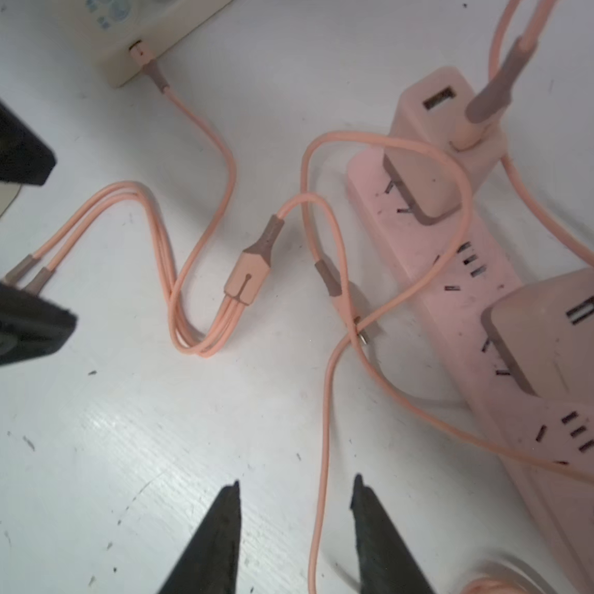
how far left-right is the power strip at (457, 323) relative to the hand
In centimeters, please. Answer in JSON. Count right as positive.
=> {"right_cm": 7.6}
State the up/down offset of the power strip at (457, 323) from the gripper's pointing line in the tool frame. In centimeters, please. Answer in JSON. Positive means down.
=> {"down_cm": -0.9}
